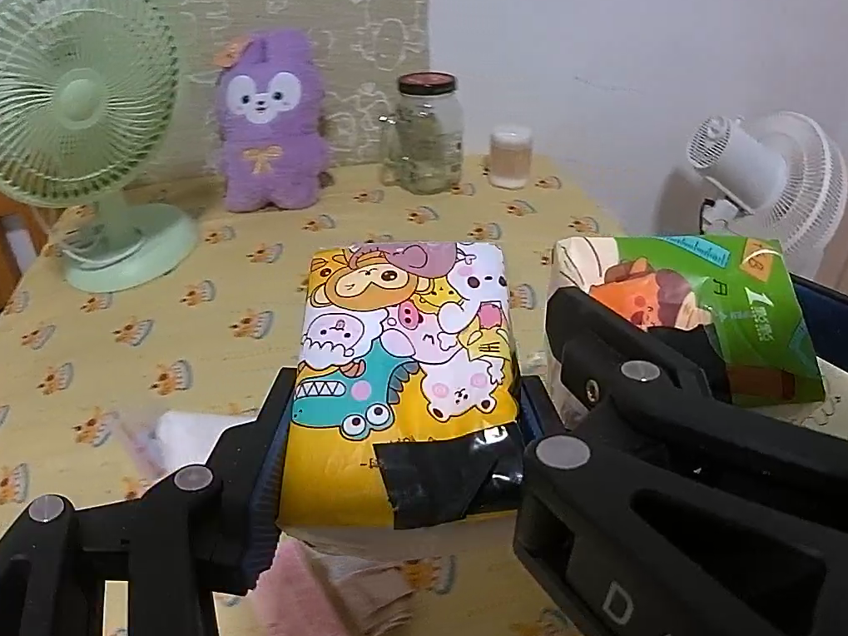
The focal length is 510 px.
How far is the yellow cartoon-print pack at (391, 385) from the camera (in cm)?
10.6
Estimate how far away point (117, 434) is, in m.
0.320
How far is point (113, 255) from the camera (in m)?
0.493
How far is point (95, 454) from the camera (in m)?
0.302
